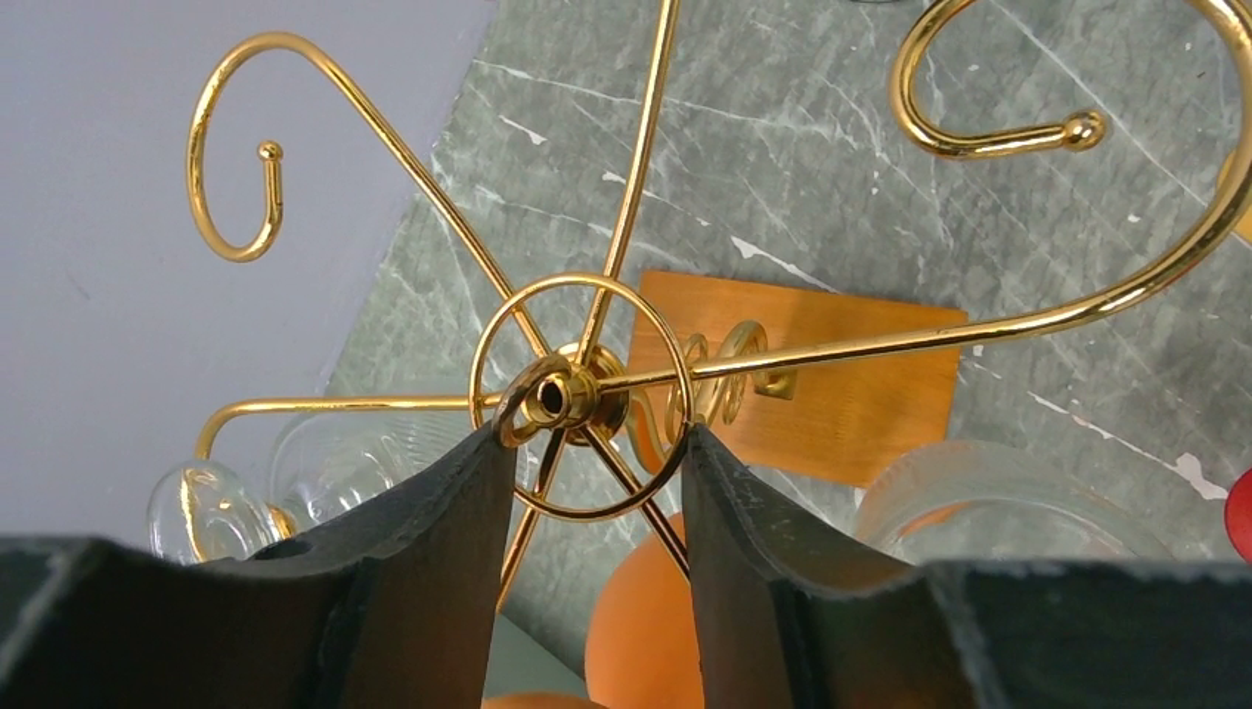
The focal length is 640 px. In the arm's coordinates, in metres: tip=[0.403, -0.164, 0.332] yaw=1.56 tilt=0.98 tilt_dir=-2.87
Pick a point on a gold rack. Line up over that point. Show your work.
Gold rack: pixel (572, 398)
Where the gripper would land: (598, 433)
Error right in the picture ≈ 0.000 m
Error up in the picture ≈ 0.008 m
Picture right, in the arm's axes = (cos(yaw), sin(yaw)) = (cos(1.56), sin(1.56)) = (0.011, 1.000)
Picture up, in the arm's axes = (-sin(yaw), cos(yaw)) = (-1.000, 0.011)
Move = error right · picture right + error up · picture up = 0.000 · (0.011, 1.000) + 0.008 · (-1.000, 0.011) = (-0.008, 0.000) m
Goal = tip + move = (0.403, -0.164) + (-0.008, 0.000) = (0.395, -0.164) m
Distance to move = √((-0.008)² + 0.000²) = 0.008 m
Lined up already (within 0.02 m)? 0.008 < 0.02, so yes
